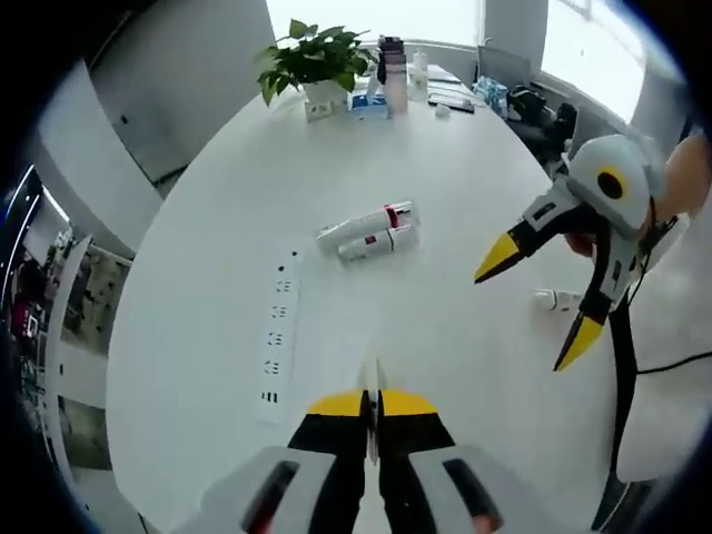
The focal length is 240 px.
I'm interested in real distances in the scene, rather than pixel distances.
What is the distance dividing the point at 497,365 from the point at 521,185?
400 mm

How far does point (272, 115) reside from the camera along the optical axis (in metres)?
0.709

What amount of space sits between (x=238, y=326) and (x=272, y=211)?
233 mm

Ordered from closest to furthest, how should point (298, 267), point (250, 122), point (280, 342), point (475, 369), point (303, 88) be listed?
point (475, 369), point (280, 342), point (298, 267), point (303, 88), point (250, 122)

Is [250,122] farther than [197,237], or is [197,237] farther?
[250,122]

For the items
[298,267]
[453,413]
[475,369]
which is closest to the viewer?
[453,413]

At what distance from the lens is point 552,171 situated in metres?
0.948

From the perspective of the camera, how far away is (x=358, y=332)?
30.9 cm

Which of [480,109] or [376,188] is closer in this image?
[376,188]

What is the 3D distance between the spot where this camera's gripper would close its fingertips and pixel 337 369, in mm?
180

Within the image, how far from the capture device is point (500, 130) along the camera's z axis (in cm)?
53.4

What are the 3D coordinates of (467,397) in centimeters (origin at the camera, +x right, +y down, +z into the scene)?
(12.9, 14.8, 25.5)

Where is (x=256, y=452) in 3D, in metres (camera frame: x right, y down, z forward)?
(-0.156, 0.239, 0.239)

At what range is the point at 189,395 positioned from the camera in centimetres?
27.6

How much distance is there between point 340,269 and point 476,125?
630 mm

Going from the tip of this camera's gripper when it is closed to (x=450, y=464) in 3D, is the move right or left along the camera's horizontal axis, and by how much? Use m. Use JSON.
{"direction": "right", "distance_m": 0.026}

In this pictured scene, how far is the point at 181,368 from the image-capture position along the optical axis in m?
0.297

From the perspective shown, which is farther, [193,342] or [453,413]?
[193,342]

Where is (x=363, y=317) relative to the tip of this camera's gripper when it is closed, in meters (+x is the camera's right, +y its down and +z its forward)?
(-0.003, -0.002, 0.193)

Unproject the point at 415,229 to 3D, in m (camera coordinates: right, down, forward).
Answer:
(0.079, -0.085, 0.372)

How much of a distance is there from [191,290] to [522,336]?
57.5cm

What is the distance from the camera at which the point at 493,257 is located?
17.2 cm

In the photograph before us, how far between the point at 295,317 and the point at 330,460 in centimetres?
28.9

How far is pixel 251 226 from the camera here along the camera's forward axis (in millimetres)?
416

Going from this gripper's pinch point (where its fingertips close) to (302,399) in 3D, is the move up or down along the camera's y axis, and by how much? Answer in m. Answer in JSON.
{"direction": "down", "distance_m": 0.104}

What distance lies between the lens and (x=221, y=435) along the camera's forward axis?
9.75 inches

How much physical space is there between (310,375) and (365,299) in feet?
0.422
